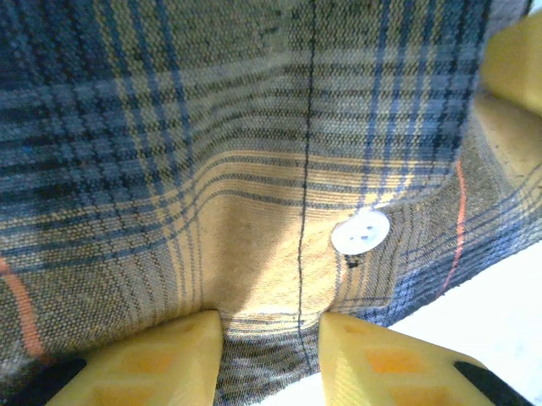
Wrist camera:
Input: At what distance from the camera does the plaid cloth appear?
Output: 5.8 centimeters
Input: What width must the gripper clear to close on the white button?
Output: 1.5 centimeters
